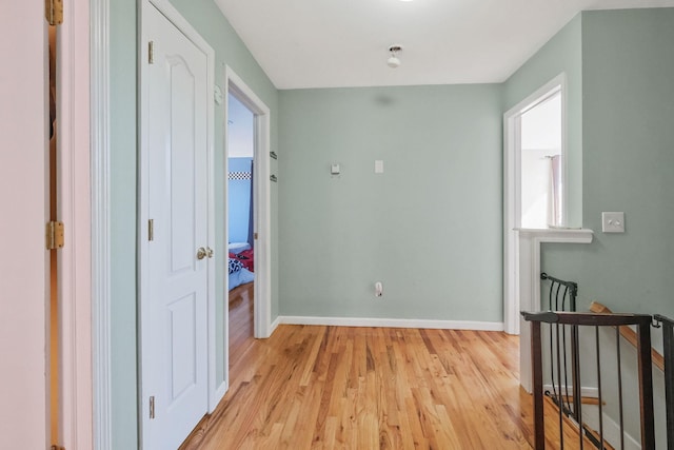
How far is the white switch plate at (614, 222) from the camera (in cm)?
202.7
